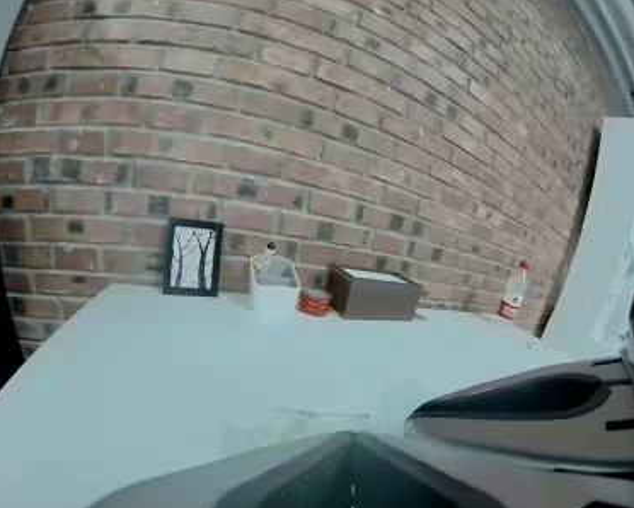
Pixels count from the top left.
The camera sees the spot at pixel [152, 150] at a depth of 468 millimeters.
The spot at pixel [305, 144] sits 556 millimeters from the camera.
The distance from the camera to the spot at pixel [236, 91] is 492 millimeters.
Comparing the spot at pixel [145, 287] and the spot at pixel [517, 162], the more distant object is the spot at pixel [517, 162].
The z-distance from the camera to the spot at pixel [326, 106] is 550 millimeters.
